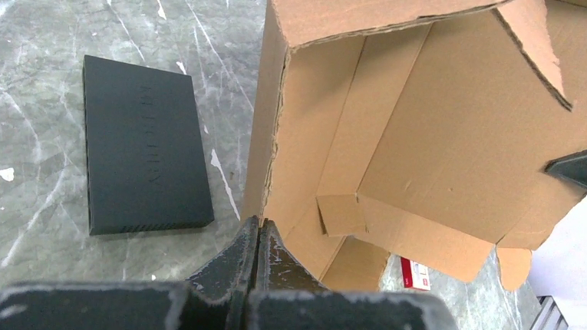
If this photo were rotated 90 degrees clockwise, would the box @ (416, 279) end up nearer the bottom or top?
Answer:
Bottom.
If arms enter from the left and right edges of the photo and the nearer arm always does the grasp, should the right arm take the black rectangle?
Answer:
No.
